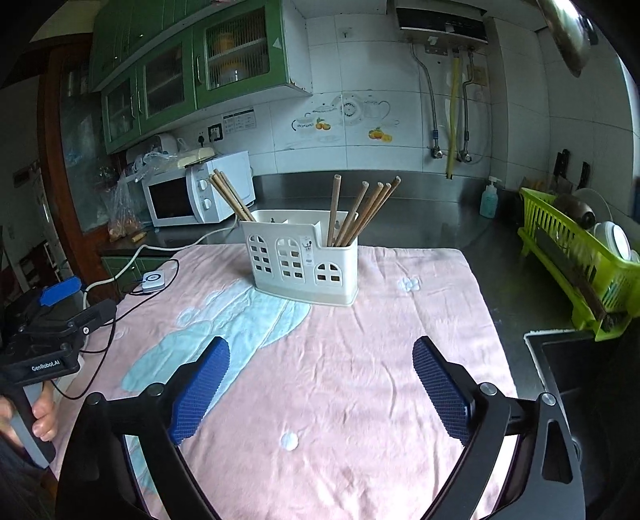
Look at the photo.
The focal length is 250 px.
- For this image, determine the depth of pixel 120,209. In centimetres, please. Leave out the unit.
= 94.8
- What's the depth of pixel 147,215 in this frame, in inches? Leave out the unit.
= 41.5
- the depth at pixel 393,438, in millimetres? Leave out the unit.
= 211
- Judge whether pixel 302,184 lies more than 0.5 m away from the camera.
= Yes
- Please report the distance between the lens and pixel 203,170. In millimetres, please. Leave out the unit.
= 765
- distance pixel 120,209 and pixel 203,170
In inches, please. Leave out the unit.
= 25.7
